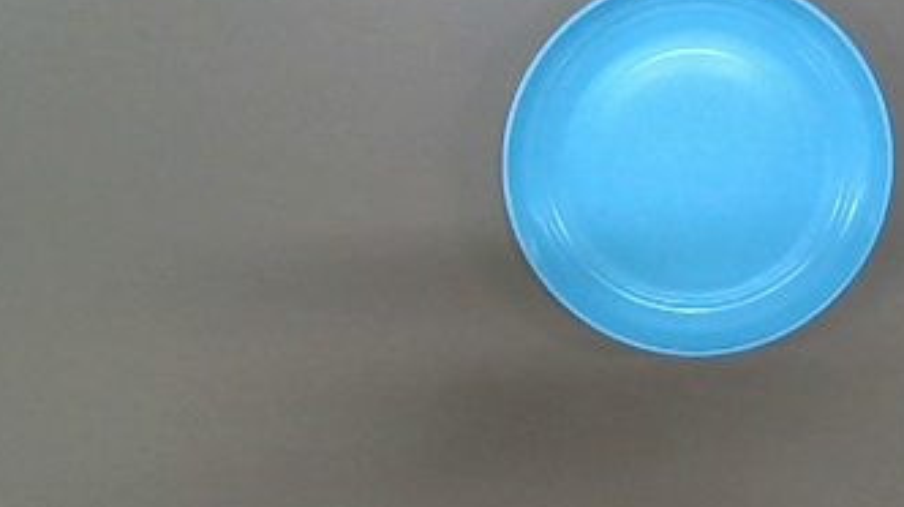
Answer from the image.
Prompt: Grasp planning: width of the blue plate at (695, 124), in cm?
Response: 19.6 cm.

